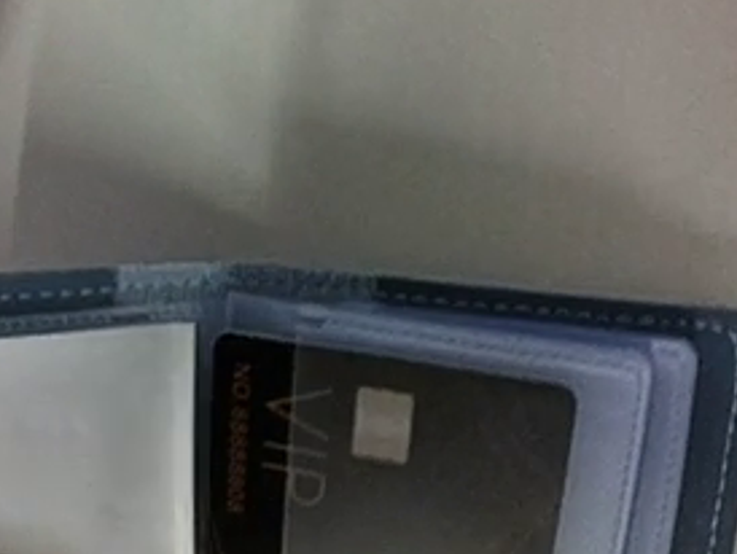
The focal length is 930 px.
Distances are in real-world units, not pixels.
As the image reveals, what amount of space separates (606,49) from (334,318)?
5.9 cm

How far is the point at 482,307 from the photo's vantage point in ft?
0.47

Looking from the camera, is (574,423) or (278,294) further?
(278,294)

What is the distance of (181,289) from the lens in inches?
5.91

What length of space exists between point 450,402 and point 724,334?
4.2cm

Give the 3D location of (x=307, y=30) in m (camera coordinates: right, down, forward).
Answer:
(-0.010, -0.042, 0.155)

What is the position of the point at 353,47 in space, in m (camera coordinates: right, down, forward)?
(-0.002, -0.039, 0.152)

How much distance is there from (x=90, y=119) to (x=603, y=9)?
3.91 inches

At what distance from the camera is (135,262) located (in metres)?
0.17

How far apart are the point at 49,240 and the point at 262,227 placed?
0.05 m

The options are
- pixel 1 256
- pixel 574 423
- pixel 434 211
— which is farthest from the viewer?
pixel 1 256

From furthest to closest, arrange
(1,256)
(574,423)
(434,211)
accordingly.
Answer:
(1,256)
(434,211)
(574,423)

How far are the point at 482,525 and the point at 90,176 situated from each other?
10.0 cm

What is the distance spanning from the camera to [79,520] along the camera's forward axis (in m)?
0.14

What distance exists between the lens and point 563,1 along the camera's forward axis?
139mm

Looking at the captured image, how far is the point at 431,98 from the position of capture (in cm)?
14.8

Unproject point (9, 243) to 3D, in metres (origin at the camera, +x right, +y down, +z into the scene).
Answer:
(-0.075, -0.006, 0.184)

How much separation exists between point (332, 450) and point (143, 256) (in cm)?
5.6

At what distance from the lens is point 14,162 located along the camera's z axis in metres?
0.18

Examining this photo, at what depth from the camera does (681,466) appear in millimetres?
128

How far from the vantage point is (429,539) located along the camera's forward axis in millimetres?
137
